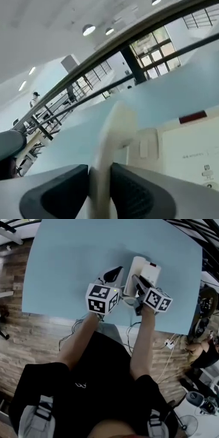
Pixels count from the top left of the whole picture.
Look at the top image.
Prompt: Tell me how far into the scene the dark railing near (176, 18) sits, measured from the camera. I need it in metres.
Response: Somewhere near 0.41 metres.

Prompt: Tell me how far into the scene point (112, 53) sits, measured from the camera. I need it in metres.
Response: Somewhere near 0.63 metres.

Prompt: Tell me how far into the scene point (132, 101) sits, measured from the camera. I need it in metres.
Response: Somewhere near 0.52 metres.

